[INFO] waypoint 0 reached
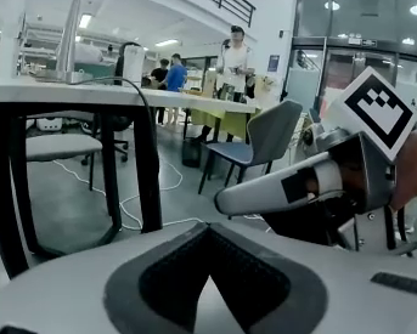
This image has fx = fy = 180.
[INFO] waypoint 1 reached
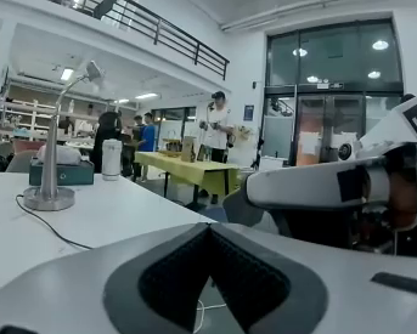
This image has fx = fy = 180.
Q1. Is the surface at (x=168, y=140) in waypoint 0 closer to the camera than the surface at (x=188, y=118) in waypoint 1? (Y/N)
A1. Y

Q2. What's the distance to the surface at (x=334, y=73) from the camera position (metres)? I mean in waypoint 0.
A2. 3.35

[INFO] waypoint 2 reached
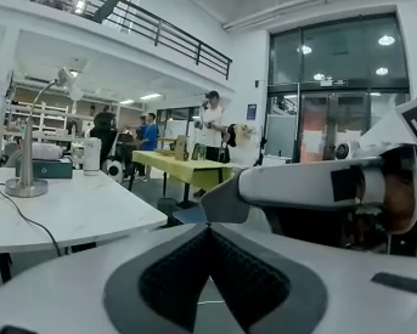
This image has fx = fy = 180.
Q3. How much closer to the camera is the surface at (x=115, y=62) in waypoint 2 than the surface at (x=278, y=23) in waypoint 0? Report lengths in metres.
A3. 0.70

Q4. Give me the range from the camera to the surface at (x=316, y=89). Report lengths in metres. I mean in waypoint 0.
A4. 3.77

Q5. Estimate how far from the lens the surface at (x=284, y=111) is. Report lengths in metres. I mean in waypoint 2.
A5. 4.46

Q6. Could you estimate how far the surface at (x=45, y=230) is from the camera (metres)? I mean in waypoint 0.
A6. 0.77

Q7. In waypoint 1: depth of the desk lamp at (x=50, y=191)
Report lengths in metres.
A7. 0.40

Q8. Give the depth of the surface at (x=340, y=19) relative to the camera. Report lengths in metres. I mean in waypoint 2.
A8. 3.07

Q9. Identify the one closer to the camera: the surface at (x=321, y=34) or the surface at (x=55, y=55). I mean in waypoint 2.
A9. surface at (x=55, y=55)

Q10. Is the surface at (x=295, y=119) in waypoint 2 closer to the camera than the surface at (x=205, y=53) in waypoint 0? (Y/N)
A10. Y

